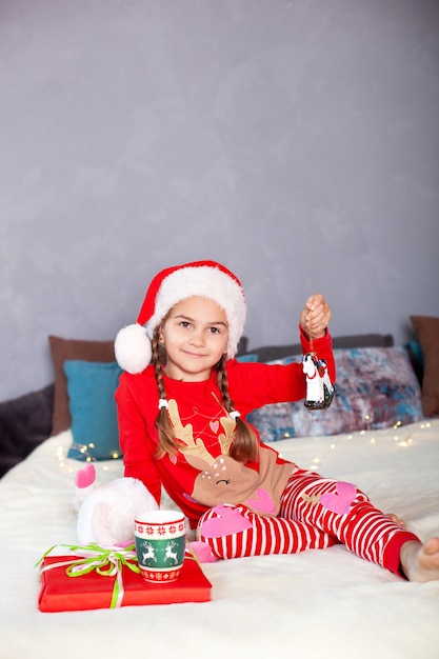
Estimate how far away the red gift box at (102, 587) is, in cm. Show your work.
Endpoints: (38, 594), (211, 584)
Real size ≈ 27.5 cm
Size in the image = sqrt((211 - 38)^2 + (594 - 584)^2) = 173 px
Focal length ≈ 760 px
Depth = focal length * real size / size in the image = 760 * 27.5 / 173 = 120.8 cm
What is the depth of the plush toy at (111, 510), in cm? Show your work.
Endpoints: (89, 463), (89, 544)
Real size ≈ 17.2 cm
Size in the image = 544 - 463 = 81 px
Depth = focal length * real size / size in the image = 760 * 17.2 / 81 = 161.4 cm
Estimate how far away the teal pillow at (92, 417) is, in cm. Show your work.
Endpoints: (91, 362), (91, 461)
Real size ≈ 32.3 cm
Size in the image = 461 - 362 = 99 px
Depth = focal length * real size / size in the image = 760 * 32.3 / 99 = 248.0 cm
